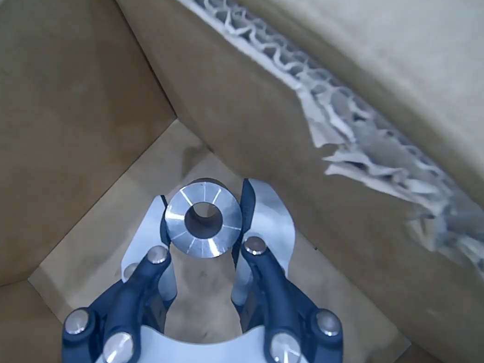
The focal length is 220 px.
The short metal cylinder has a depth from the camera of 4.3 inches.
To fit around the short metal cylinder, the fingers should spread 1.4 inches.
